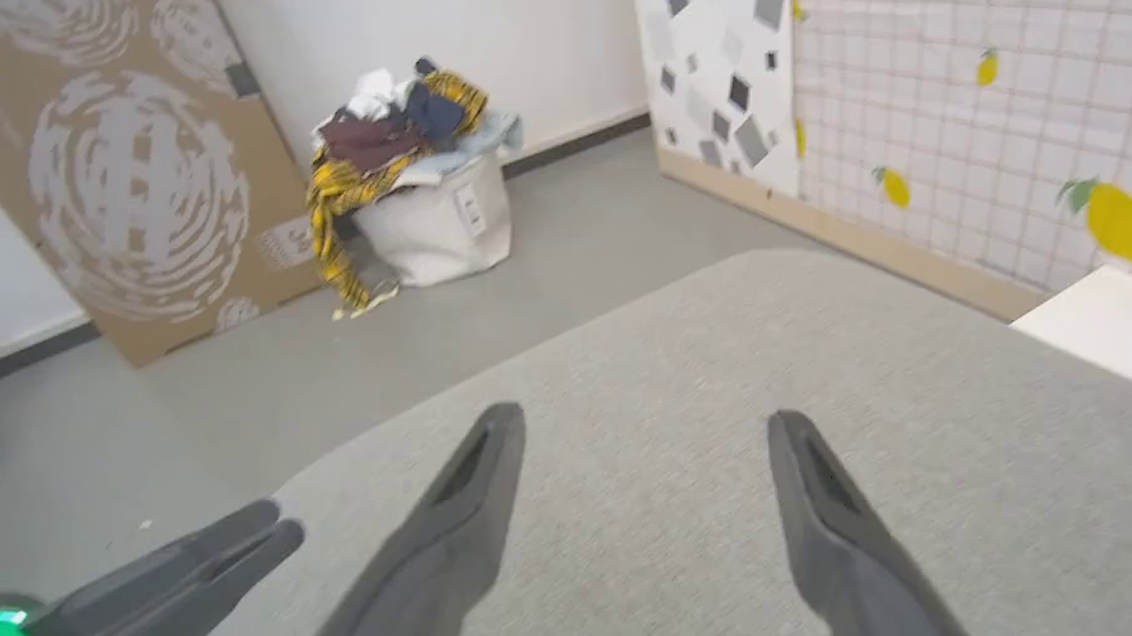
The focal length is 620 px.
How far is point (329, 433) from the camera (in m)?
1.097
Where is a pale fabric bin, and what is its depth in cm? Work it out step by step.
Pixel: (435, 228)
Opposite edges: (379, 256), (508, 202)
Apparent size = √((508 - 379)² + (256 - 202)²) = 140 px
Real size ≈ 32.5 cm
Distance from the camera = focal length · real size / apparent size = 620 · 32.5 / 140 = 143.9 cm
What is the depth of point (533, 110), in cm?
186.3
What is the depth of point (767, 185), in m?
1.305
